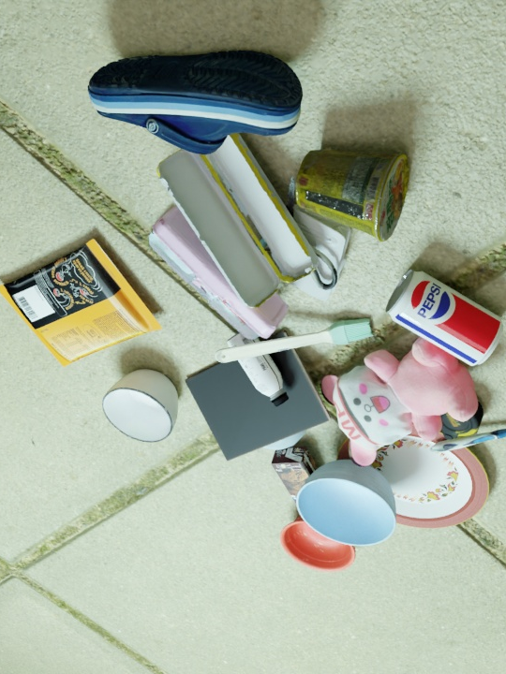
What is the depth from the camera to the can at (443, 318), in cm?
105.5
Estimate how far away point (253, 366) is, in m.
1.177
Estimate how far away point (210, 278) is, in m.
1.059
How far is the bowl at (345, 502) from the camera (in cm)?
128.4
